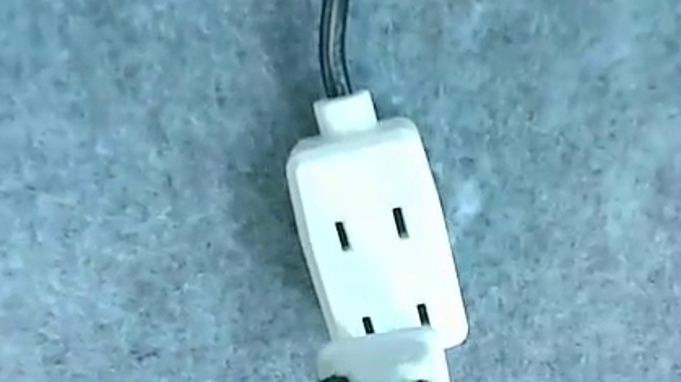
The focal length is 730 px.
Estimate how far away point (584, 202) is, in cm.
16.8
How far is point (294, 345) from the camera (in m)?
0.174
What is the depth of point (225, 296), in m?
0.167
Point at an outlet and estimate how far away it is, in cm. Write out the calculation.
Position in the image: (377, 246)
Endpoints: (300, 244), (443, 210)
Apparent size = sqrt((443 - 300)^2 + (244 - 210)^2) = 147 px
Actual size: about 3.0 cm
Depth = focal length * actual size / apparent size = 730 * 3.0 / 147 = 14.9 cm
